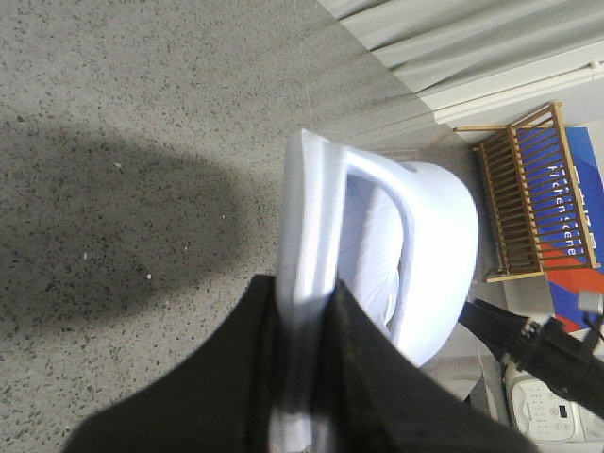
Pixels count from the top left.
**Which is closer: the surface at [398, 237], the surface at [128, 264]? Tell me briefly.**
Closer: the surface at [398, 237]

**Would you say the surface at [556, 374] is behind the surface at [463, 293], depth-wise, from the camera's view?**
yes

**Depth reading at the surface at [1, 280]? Answer in a sentence.**
It's about 0.222 m away.

